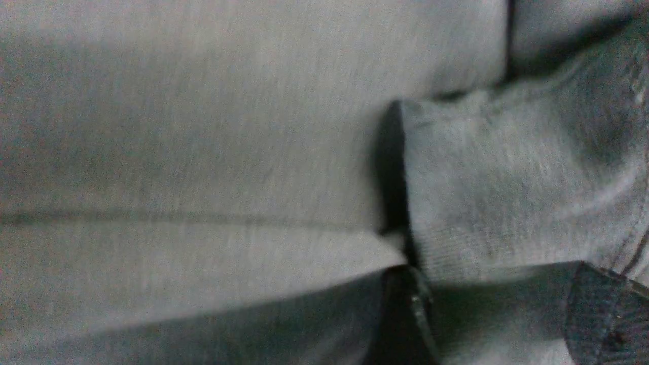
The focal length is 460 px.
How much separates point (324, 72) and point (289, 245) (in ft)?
0.143

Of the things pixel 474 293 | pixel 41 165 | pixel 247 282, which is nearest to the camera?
pixel 41 165

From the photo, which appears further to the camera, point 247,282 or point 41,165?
point 247,282

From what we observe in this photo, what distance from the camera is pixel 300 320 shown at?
115 mm

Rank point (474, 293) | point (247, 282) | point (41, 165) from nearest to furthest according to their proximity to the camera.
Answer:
1. point (41, 165)
2. point (247, 282)
3. point (474, 293)

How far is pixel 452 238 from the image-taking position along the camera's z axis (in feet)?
0.440

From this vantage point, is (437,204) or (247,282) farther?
(437,204)

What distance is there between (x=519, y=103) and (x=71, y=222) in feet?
0.416

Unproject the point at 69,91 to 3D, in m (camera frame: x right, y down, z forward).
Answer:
(-0.047, -0.018, 0.084)

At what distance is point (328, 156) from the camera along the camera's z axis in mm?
119

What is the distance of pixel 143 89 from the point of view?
9.1cm

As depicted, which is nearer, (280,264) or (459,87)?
(280,264)

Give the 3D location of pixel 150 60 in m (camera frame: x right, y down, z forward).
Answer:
(-0.034, -0.025, 0.089)

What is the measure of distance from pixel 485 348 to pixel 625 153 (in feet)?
0.268

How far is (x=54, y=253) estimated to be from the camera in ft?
0.291

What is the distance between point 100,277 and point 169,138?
1.24 inches

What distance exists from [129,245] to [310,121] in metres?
0.050

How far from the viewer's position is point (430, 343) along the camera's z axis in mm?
86

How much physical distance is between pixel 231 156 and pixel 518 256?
94mm

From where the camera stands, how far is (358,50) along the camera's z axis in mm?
115

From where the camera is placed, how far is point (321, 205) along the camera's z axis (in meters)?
0.121

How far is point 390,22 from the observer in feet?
0.389

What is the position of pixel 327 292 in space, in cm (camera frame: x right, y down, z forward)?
(0.0, 2.6, 11.6)
